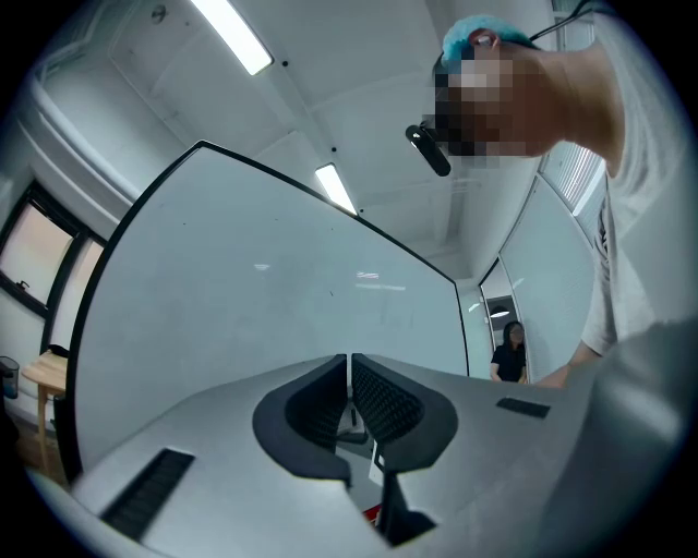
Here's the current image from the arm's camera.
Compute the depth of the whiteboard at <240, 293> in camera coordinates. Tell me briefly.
Somewhere near 23.4 centimetres.
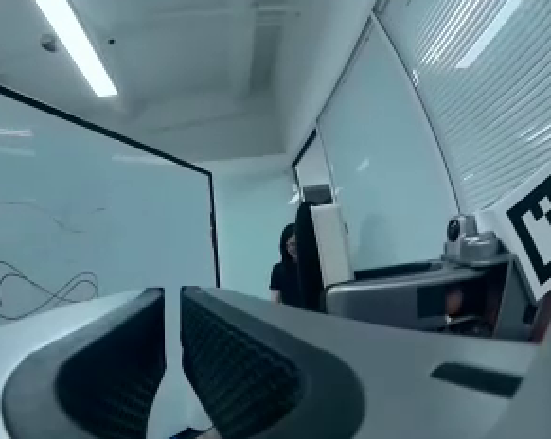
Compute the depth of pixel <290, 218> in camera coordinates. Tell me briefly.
Somewhere near 306.6 centimetres.
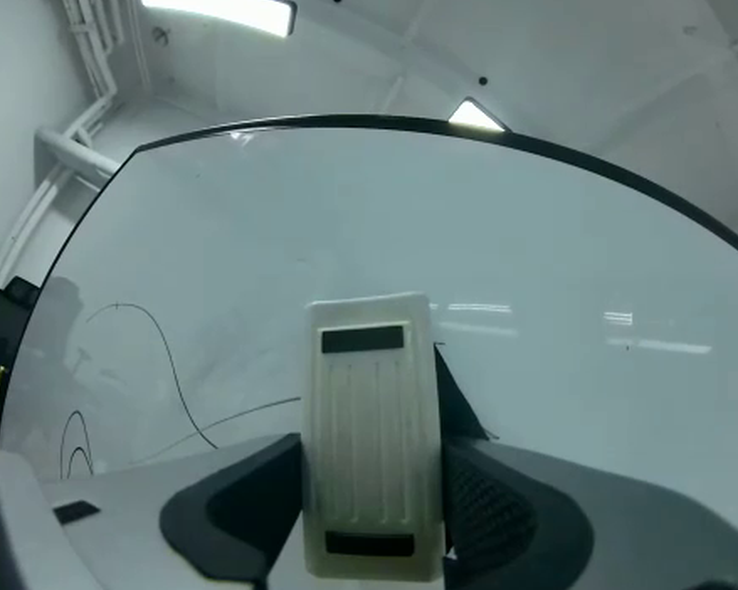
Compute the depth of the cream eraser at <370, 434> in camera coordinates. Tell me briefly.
Somewhere near 8.0 centimetres.
